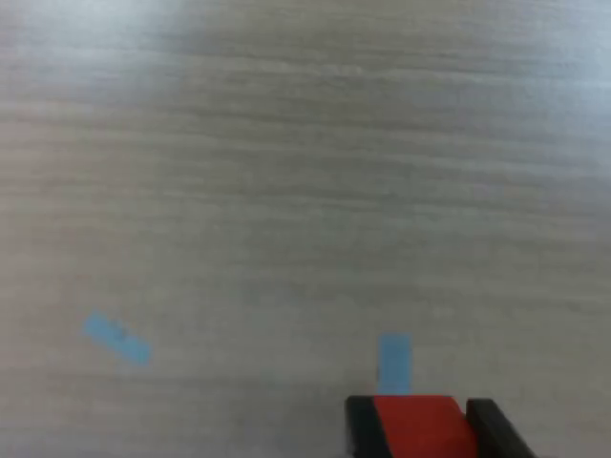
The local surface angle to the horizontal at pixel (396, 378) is 1°.
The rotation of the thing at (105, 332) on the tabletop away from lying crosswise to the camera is 34°.
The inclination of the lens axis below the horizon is 78°.
